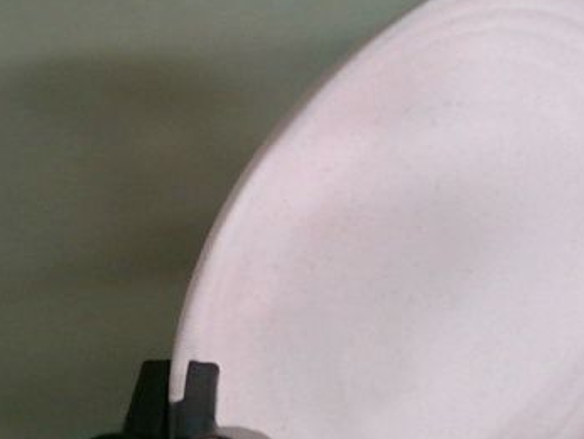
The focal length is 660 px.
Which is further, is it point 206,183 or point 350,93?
point 206,183

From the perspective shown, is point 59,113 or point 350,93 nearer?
point 350,93

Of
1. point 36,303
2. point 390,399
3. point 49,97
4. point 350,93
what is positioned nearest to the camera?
point 350,93

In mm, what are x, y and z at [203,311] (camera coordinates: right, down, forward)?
(-21, 22, 154)

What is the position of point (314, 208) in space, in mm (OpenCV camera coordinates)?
(5, -3, 171)

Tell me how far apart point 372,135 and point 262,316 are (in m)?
0.055

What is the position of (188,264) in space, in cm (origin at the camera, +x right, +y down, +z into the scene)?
(-5.4, 2.3, 33.4)

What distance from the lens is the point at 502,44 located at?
16.8 centimetres

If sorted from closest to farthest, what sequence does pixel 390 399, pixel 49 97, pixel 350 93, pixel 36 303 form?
pixel 350 93 < pixel 390 399 < pixel 49 97 < pixel 36 303

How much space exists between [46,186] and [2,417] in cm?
11.9

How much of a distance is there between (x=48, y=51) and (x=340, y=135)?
179 millimetres

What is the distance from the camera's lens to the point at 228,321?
6.62 inches

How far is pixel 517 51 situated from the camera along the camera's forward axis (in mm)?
171

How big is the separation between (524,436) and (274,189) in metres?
0.132

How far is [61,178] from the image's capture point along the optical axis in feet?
0.981

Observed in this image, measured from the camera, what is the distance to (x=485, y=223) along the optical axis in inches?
7.73

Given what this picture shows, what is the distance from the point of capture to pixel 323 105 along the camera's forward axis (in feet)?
0.498

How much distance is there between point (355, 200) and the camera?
0.176m

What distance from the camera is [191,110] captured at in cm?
31.5

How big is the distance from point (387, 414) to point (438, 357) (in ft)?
0.077

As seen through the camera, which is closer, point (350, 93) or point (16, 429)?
point (350, 93)

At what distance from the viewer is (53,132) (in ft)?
0.959

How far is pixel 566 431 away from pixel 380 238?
4.09 inches
